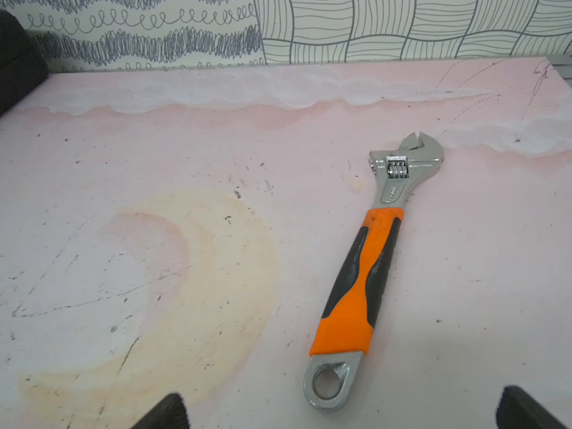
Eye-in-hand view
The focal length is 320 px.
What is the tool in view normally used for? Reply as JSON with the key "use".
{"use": "gripping and turning nuts and bolts"}

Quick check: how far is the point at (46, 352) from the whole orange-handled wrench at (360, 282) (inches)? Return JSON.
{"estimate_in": 6.8}

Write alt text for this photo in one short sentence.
An adjustable wrench with an orange and black handle lies on a scuffed pale pink surface.

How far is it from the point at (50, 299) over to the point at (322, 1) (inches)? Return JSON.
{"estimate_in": 13.8}

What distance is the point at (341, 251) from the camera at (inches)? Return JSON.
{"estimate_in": 8.1}

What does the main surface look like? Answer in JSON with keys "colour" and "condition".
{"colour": "pale pink with a faded yellow crescent", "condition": "scratched and marked"}

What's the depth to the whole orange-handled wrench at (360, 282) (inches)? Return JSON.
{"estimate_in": 6.8}

